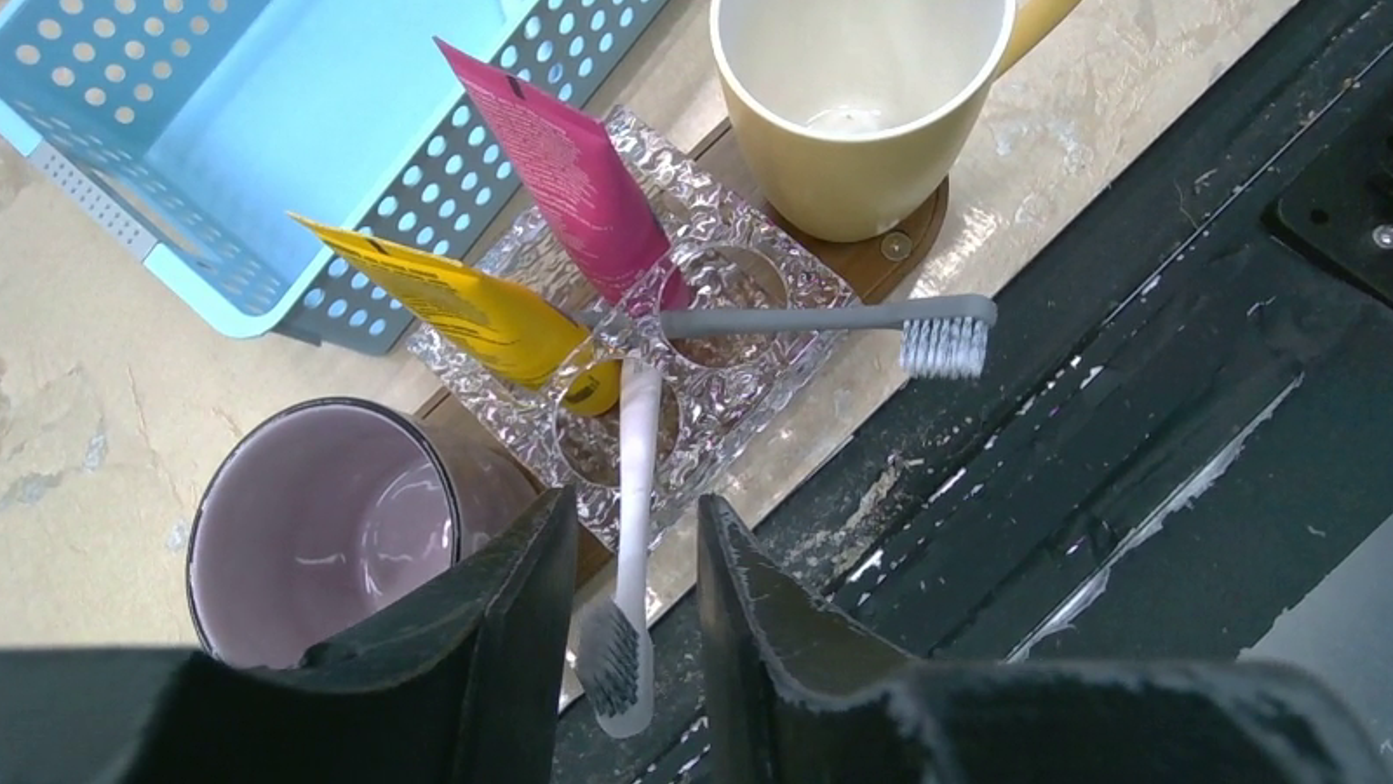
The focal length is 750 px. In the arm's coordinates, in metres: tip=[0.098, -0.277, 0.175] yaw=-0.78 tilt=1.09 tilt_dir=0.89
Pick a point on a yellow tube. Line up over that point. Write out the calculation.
Yellow tube: pixel (497, 319)
Spot straight below the gripper: (732, 538)
Offset right in the image ≈ -0.042 m
Offset up in the image ≈ 0.048 m
Image right, in the arm's axes = (cos(yaw), sin(yaw)) = (cos(-0.78), sin(-0.78)) = (0.711, -0.703)
Image up, in the arm's axes = (-sin(yaw), cos(yaw)) = (0.703, 0.711)
Move = offset right * image right + offset up * image up = -0.042 * (0.711, -0.703) + 0.048 * (0.703, 0.711) = (0.004, 0.064) m
New position = tip + move = (0.098, -0.277) + (0.004, 0.064) = (0.102, -0.213) m
Length of the move = sqrt(0.004^2 + 0.064^2) = 0.064 m
Lined up before moving (within 0.02 m)? 0.064 >= 0.02, so no
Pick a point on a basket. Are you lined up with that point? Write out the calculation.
Basket: pixel (225, 93)
Spot straight below the gripper: (732, 538)
Offset right in the image ≈ -0.265 m
Offset up in the image ≈ 0.233 m
Image right, in the arm's axes = (cos(yaw), sin(yaw)) = (cos(-0.78), sin(-0.78)) = (0.711, -0.703)
Image up, in the arm's axes = (-sin(yaw), cos(yaw)) = (0.703, 0.711)
Move = offset right * image right + offset up * image up = -0.265 * (0.711, -0.703) + 0.233 * (0.703, 0.711) = (-0.025, 0.352) m
New position = tip + move = (0.098, -0.277) + (-0.025, 0.352) = (0.073, 0.075) m
Length of the move = sqrt((-0.025)^2 + 0.352^2) = 0.353 m
Lined up (within 0.02 m)? 0.353 >= 0.02, so no
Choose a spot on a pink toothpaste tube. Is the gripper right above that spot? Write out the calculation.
Pink toothpaste tube: pixel (594, 206)
Spot straight below the gripper: (732, 538)
Offset right in the image ≈ -0.017 m
Offset up in the image ≈ 0.077 m
Image right, in the arm's axes = (cos(yaw), sin(yaw)) = (cos(-0.78), sin(-0.78)) = (0.711, -0.703)
Image up, in the arm's axes = (-sin(yaw), cos(yaw)) = (0.703, 0.711)
Move = offset right * image right + offset up * image up = -0.017 * (0.711, -0.703) + 0.077 * (0.703, 0.711) = (0.042, 0.067) m
New position = tip + move = (0.098, -0.277) + (0.042, 0.067) = (0.140, -0.210) m
Length of the move = sqrt(0.042^2 + 0.067^2) = 0.079 m
Lined up (within 0.02 m)? 0.079 >= 0.02, so no
